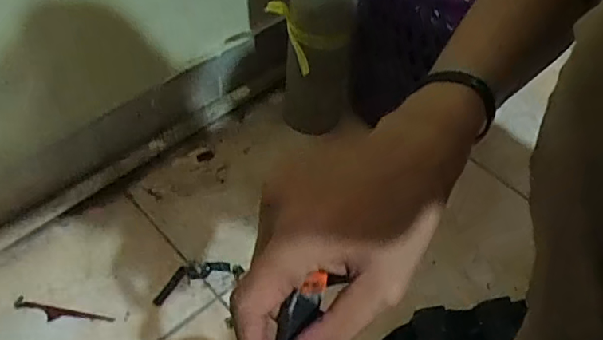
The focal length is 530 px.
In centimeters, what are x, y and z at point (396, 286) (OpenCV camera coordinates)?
(4.8, 5.8, 26.8)

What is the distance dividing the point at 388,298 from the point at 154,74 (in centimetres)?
52.1

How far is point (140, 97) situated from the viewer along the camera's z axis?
0.679 metres

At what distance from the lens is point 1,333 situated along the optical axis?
561 millimetres

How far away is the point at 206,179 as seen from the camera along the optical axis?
2.364 feet

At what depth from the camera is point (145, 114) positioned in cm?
70.0

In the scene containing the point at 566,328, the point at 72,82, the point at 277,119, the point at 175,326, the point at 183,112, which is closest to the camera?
the point at 566,328

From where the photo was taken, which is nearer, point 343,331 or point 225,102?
point 343,331

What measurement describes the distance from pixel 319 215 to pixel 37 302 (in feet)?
1.515

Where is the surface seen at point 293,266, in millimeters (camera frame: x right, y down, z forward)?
(-4, 45, 250)

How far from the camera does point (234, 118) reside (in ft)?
2.603

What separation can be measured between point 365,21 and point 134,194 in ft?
1.174

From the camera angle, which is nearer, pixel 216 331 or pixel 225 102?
pixel 216 331

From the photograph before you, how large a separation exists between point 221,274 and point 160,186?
15.5 cm

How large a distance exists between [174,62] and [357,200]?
1.607 ft

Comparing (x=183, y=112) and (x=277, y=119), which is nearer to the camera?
(x=183, y=112)

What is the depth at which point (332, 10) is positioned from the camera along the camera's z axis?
61.9 centimetres

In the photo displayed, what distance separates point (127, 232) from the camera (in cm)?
64.5

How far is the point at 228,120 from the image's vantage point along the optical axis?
2.565 feet

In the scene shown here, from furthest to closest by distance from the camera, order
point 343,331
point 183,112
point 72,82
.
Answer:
point 183,112
point 72,82
point 343,331

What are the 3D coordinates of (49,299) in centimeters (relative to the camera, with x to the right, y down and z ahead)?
(-27.9, 14.3, 58.8)

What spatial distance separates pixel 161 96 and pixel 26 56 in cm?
17.1

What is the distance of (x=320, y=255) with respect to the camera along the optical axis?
9.93 inches
